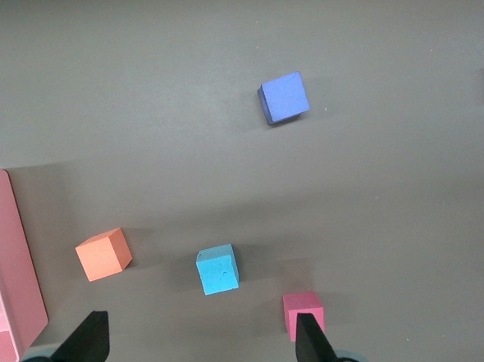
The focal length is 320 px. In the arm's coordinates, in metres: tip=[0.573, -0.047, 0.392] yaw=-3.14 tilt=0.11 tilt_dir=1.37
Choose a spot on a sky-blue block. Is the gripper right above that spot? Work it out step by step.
Sky-blue block: at (216, 261)
Going straight down, the gripper lands at: (223, 192)
Gap right in the picture ≈ -0.010 m
Gap up in the picture ≈ -0.102 m
Picture right, in the arm's axes = (cos(yaw), sin(yaw)) = (cos(-3.14), sin(-3.14)) = (-1.000, -0.002)
Picture up, in the arm's axes = (-sin(yaw), cos(yaw)) = (0.002, -1.000)
Move = gap right × picture right + gap up × picture up = -0.010 × (-1.000, -0.002) + (-0.102) × (0.002, -1.000) = (0.010, 0.102) m
Target = tip + move = (0.573, -0.047) + (0.010, 0.102) = (0.583, 0.055) m
Length of the move = √(0.010² + 0.102²) = 0.102 m
Lined up (within 0.02 m)? 0.102 ≥ 0.02, so no
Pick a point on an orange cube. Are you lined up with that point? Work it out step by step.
Orange cube: at (105, 254)
Going straight down, the gripper lands at: (223, 192)
Gap right in the picture ≈ -0.190 m
Gap up in the picture ≈ -0.089 m
Picture right, in the arm's axes = (cos(yaw), sin(yaw)) = (cos(-3.14), sin(-3.14)) = (-1.000, -0.002)
Picture up, in the arm's axes = (-sin(yaw), cos(yaw)) = (0.002, -1.000)
Move = gap right × picture right + gap up × picture up = -0.190 × (-1.000, -0.002) + (-0.089) × (0.002, -1.000) = (0.190, 0.089) m
Target = tip + move = (0.573, -0.047) + (0.190, 0.089) = (0.763, 0.042) m
Length of the move = √(0.190² + 0.089²) = 0.210 m
Lined up (within 0.02 m)? 0.210 ≥ 0.02, so no
